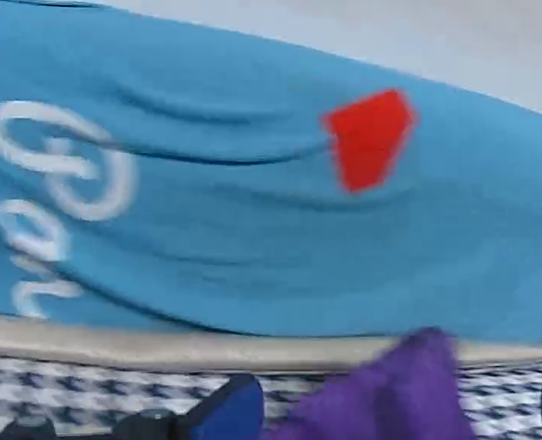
The estimated distance from the blue printed sheet located at (244, 199) to the spot at pixel (453, 124) is 6 inches.
The distance of the spot at pixel (344, 69) from the spot at pixel (214, 286) is about 6 inches.
The scene depth at the blue printed sheet located at (244, 199) is 13 inches.
The scene depth at the spot at pixel (535, 18) is 16 inches.
The distance between the lens and the spot at pixel (377, 78) is 14 inches.
